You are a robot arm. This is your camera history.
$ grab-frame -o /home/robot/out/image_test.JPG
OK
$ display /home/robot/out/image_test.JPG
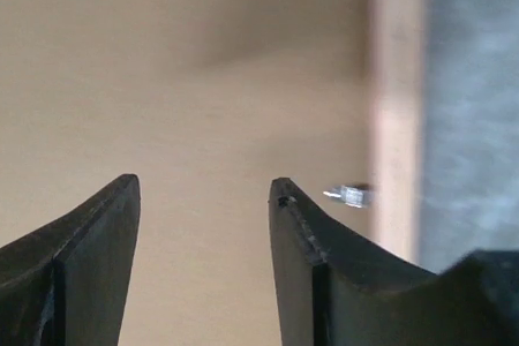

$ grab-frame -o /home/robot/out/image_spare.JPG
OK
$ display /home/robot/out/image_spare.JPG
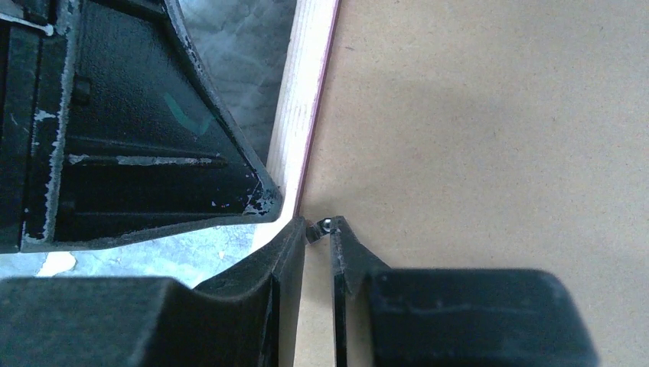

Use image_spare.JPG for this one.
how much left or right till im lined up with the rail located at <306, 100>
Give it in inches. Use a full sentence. With respect to the gripper tips, the lateral displacement of the rail located at <306, 100> is 0.2 in to the left.
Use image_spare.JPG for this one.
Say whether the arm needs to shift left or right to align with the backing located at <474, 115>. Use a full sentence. Compared with the jaws, the backing located at <474, 115> is off to the right.
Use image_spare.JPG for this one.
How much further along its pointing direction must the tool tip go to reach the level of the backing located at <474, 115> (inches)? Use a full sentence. Along the gripper's pointing direction, the backing located at <474, 115> lies ahead of the fingertips by 1.4 in.
